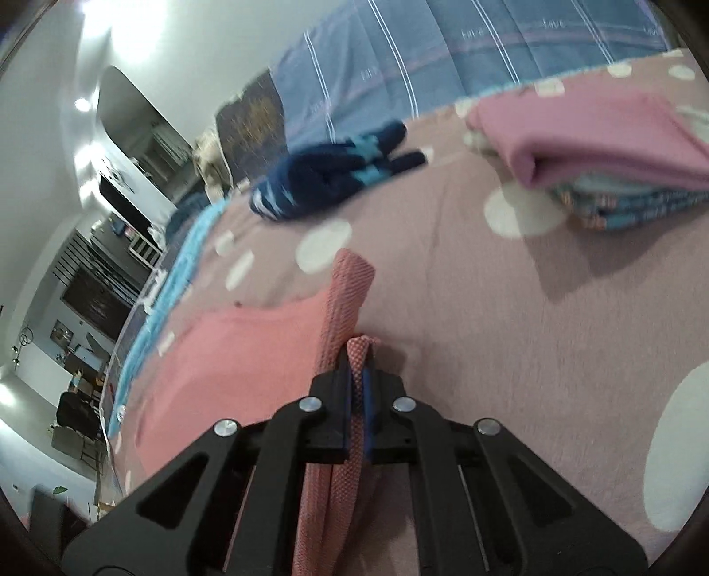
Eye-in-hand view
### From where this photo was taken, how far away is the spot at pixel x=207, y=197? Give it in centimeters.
123 cm

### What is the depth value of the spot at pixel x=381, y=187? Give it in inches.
12 in

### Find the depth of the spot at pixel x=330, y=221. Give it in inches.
12 in

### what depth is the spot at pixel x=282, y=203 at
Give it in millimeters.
363 mm

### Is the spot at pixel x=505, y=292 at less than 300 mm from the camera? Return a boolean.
true

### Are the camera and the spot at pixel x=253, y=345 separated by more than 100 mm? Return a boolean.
true

